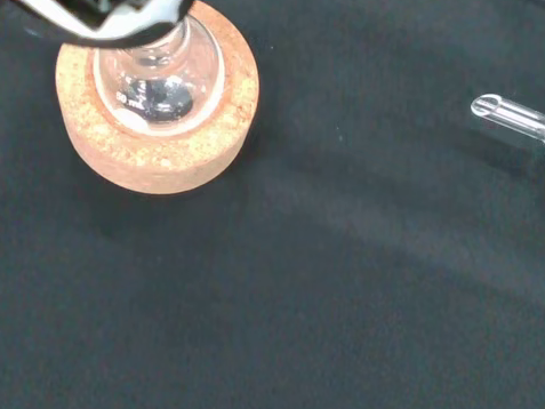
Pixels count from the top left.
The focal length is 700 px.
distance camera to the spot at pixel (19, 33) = 11.8 inches.
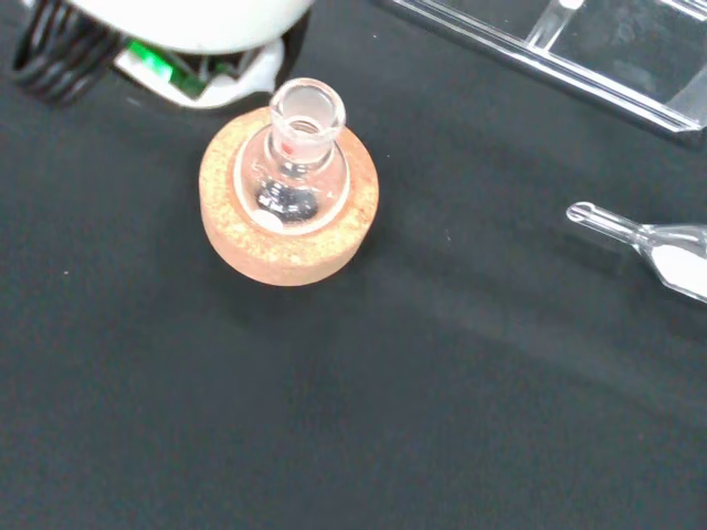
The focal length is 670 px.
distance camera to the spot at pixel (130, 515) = 10.5 inches.
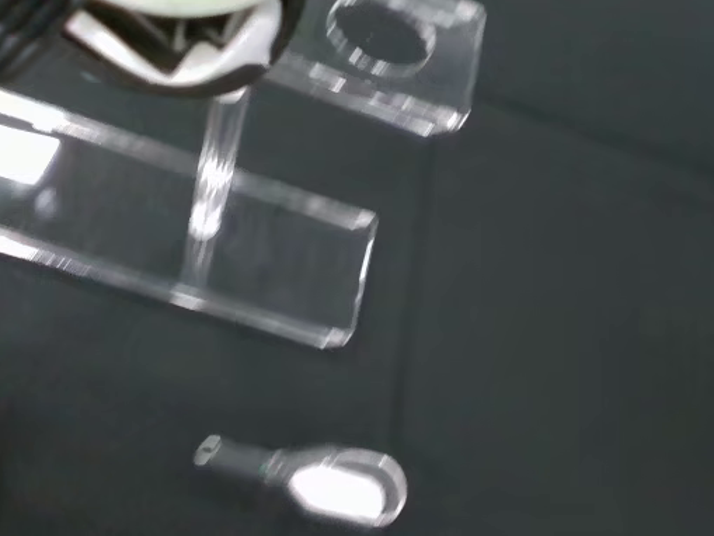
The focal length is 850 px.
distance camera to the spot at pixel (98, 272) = 18.8 inches.
